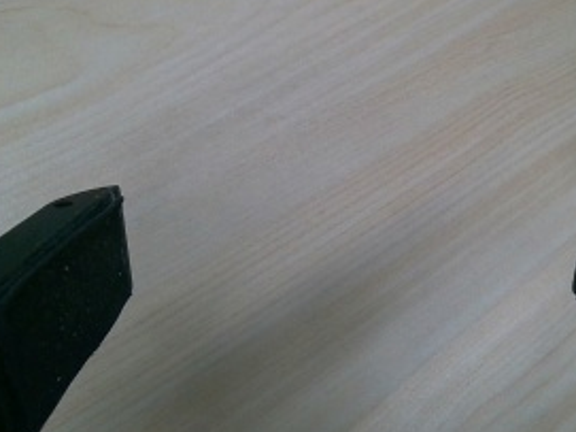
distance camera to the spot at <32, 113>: 135 mm
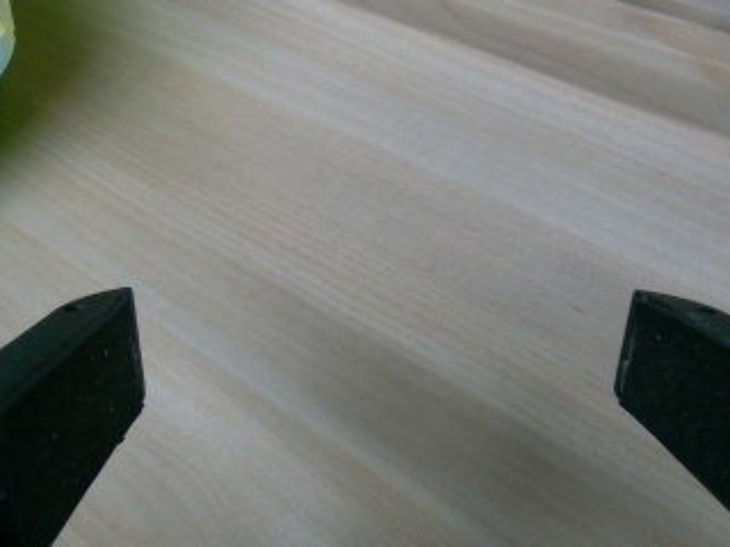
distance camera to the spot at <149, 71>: 178 mm
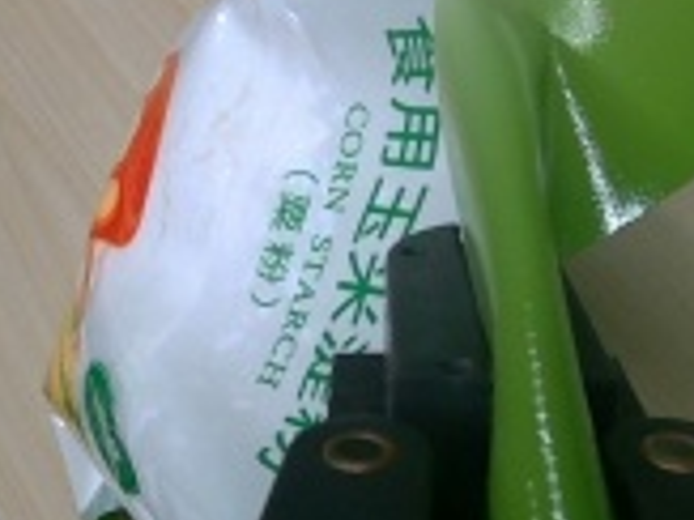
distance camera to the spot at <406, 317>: 89 mm
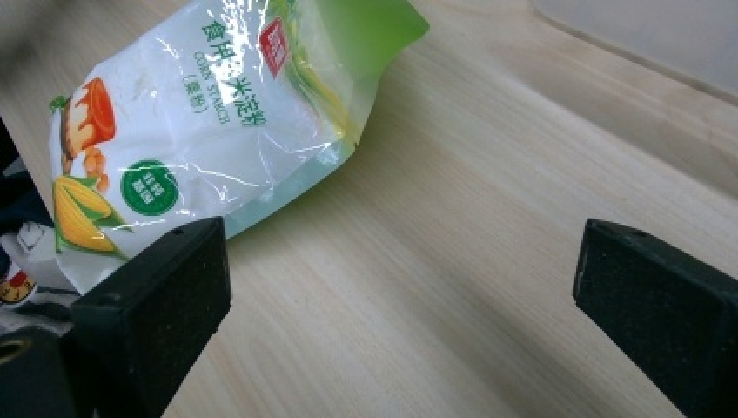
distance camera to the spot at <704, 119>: 140 mm
